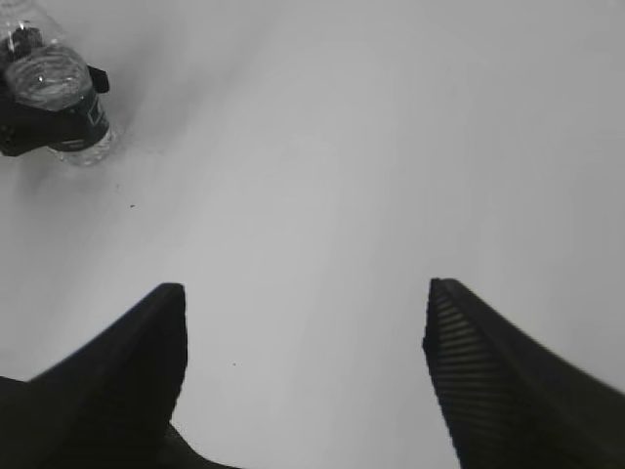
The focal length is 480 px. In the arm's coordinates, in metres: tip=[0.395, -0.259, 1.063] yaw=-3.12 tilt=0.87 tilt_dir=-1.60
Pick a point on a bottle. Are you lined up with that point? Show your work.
Bottle: at (62, 93)
Spot straight below the gripper: (281, 403)
Error right in the image ≈ -0.181 m
Error up in the image ≈ 0.229 m
Image right, in the arm's axes = (cos(yaw), sin(yaw)) = (cos(-3.12), sin(-3.12)) = (-1.000, -0.022)
Image up, in the arm's axes = (-sin(yaw), cos(yaw)) = (0.022, -1.000)
Move = error right * image right + error up * image up = -0.181 * (-1.000, -0.022) + 0.229 * (0.022, -1.000) = (0.186, -0.225) m
New position = tip + move = (0.395, -0.259) + (0.186, -0.225) = (0.581, -0.484) m
Length of the move = sqrt(0.186^2 + (-0.225)^2) = 0.292 m
Lined up (within 0.02 m)? 0.292 >= 0.02, so no
